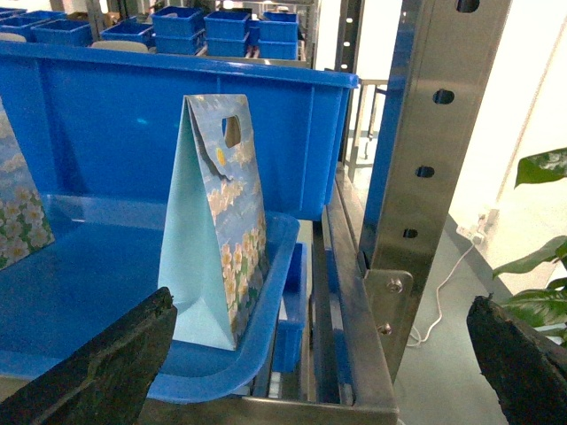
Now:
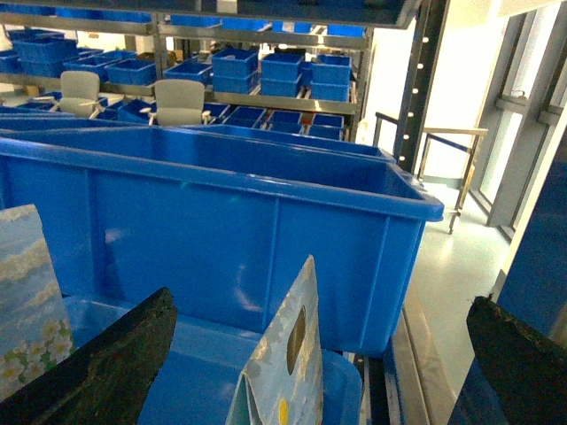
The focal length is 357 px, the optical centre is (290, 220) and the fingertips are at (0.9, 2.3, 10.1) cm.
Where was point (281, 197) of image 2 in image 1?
[222, 76]
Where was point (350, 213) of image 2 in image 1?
[282, 89]
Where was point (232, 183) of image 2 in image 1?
[177, 65]
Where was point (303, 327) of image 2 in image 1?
[238, 134]
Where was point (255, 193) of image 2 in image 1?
[199, 73]
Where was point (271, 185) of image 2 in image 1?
[212, 63]
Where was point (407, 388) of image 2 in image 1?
[337, 229]
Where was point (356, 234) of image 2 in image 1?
[288, 106]
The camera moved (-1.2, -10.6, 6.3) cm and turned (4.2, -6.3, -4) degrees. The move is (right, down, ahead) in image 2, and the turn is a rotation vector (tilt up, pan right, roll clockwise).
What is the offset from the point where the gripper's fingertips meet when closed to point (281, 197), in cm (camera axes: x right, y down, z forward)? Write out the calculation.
Match in image 1: (222, 76)
Lens distortion: small
Corrected for the turn = (222, 76) rotated by (-4.2, 6.3, 4) degrees = (272, 104)
Disparity in y = 104 − 197 = -93 px
Pixels from centre = 104 − 220 = -116 px
Depth = (focal length × move down − pixels from centre × move ahead) ÷ disparity = (357 × (-10.6) − (-116) × 6.3) ÷ (-93) = (-3784.2 − (-730.8)) ÷ (-93) = -3053.4 ÷ (-93) = 32.8 cm
Right of the camera = (x − centre x) × depth ÷ focal length = (281 − 290) × 32.8 ÷ 357 = -0.8 cm
Down from the camera = (y − centre y) × depth ÷ focal length = (197 − 220) × 32.8 ÷ 357 = -2.1 cm
From the fingertips = (right, down, depth) − fingertips = (-0.8, -2.1, 32.8) − (0.9, 2.3, 10.1) = (-1.7, -4.4, 22.7) cm
Between the fingers? no
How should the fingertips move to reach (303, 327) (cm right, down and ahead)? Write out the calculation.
Match in image 1: (238, 134)
Lens distortion: small
Corrected for the turn = (238, 134) rotated by (-4.2, 6.3, 4) degrees = (283, 160)
Disparity in y = 160 − 327 = -167 px
Pixels from centre = 160 − 220 = -60 px
Depth = (focal length × move down − pixels from centre × move ahead) ÷ disparity = (357 × (-10.6) − (-60) × 6.3) ÷ (-167) = (-3784.2 − (-378)) ÷ (-167) = -3406.2 ÷ (-167) = 20.4 cm
Right of the camera = (x − centre x) × depth ÷ focal length = (303 − 290) × 20.4 ÷ 357 = 0.7 cm
Down from the camera = (y − centre y) × depth ÷ focal length = (327 − 220) × 20.4 ÷ 357 = 6.1 cm
From the fingertips = (right, down, depth) − fingertips = (0.7, 6.1, 20.4) − (0.9, 2.3, 10.1) = (-0.2, 3.8, 10.3) cm
Between the fingers? no
